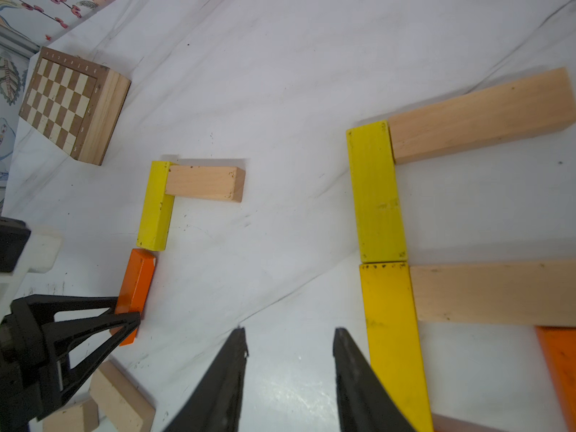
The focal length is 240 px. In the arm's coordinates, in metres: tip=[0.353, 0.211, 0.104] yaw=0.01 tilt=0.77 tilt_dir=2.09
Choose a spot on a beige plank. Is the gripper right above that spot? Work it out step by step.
Beige plank: at (529, 107)
Where the gripper would land: (342, 306)
Gap right in the image ~ 0.112 m
Gap up in the image ~ 0.110 m
Image right, in the arm's axes = (cos(yaw), sin(yaw)) = (cos(0.01), sin(0.01)) = (1.000, 0.010)
Image up, in the arm's axes = (-sin(yaw), cos(yaw)) = (-0.010, 1.000)
Move = gap right * image right + gap up * image up = 0.112 * (1.000, 0.010) + 0.110 * (-0.010, 1.000) = (0.111, 0.111) m
Target = tip + move = (0.353, 0.211) + (0.111, 0.111) = (0.464, 0.322) m
Distance to move = sqrt(0.111**2 + 0.111**2) = 0.157 m
Lined up (within 0.02 m)? 0.157 >= 0.02, so no
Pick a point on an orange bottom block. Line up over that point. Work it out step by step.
Orange bottom block: at (142, 260)
Where the gripper would land: (342, 306)
Gap right in the image ~ -0.199 m
Gap up in the image ~ 0.029 m
Image right, in the arm's axes = (cos(yaw), sin(yaw)) = (cos(0.01), sin(0.01)) = (1.000, 0.010)
Image up, in the arm's axes = (-sin(yaw), cos(yaw)) = (-0.010, 1.000)
Move = gap right * image right + gap up * image up = -0.199 * (1.000, 0.010) + 0.029 * (-0.010, 1.000) = (-0.199, 0.027) m
Target = tip + move = (0.353, 0.211) + (-0.199, 0.027) = (0.154, 0.238) m
Distance to move = sqrt((-0.199)**2 + 0.027**2) = 0.201 m
Lined up before the move (within 0.02 m)? 0.201 >= 0.02, so no
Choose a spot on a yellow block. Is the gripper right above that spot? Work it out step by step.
Yellow block: at (373, 171)
Where the gripper would land: (342, 306)
Gap right in the image ~ 0.028 m
Gap up in the image ~ 0.086 m
Image right, in the arm's axes = (cos(yaw), sin(yaw)) = (cos(0.01), sin(0.01)) = (1.000, 0.010)
Image up, in the arm's axes = (-sin(yaw), cos(yaw)) = (-0.010, 1.000)
Move = gap right * image right + gap up * image up = 0.028 * (1.000, 0.010) + 0.086 * (-0.010, 1.000) = (0.027, 0.086) m
Target = tip + move = (0.353, 0.211) + (0.027, 0.086) = (0.380, 0.297) m
Distance to move = sqrt(0.027**2 + 0.086**2) = 0.090 m
Lined up (within 0.02 m)? 0.090 >= 0.02, so no
